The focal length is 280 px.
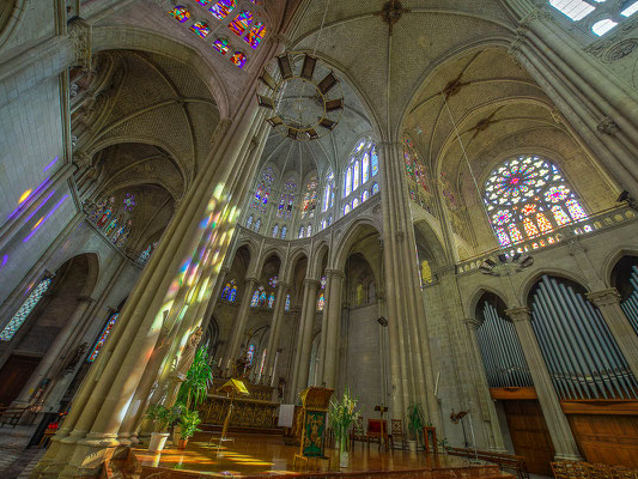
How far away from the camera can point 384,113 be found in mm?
15557

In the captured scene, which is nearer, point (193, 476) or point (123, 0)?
point (193, 476)

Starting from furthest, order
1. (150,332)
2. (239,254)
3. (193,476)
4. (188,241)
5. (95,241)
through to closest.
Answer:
(239,254), (95,241), (188,241), (150,332), (193,476)

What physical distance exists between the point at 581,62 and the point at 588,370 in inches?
366

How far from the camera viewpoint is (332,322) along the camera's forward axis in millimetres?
13676

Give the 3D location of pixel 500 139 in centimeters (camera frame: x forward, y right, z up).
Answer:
(1816, 1225, 669)

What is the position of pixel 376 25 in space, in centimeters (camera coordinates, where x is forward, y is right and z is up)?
(1431, 302, 1109)

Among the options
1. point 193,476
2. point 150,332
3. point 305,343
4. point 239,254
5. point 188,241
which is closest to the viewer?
point 193,476

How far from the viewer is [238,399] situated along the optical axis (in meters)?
8.92

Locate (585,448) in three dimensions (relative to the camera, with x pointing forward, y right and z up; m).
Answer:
(8.26, 8.27, -6.47)

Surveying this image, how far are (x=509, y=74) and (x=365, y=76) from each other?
777 centimetres

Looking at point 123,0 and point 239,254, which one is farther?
point 239,254

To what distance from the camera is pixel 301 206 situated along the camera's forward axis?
70.8 ft

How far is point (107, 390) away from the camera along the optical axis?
478cm

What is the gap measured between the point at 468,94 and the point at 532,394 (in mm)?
15758

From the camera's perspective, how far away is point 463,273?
13033 millimetres

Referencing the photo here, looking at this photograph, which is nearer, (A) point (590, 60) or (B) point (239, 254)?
(A) point (590, 60)

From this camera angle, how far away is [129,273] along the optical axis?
1982cm

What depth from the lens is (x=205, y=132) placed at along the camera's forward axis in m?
15.3

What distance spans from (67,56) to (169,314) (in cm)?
624

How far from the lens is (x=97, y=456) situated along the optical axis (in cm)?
420

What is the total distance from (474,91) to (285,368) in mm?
20363

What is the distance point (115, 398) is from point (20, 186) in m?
8.67
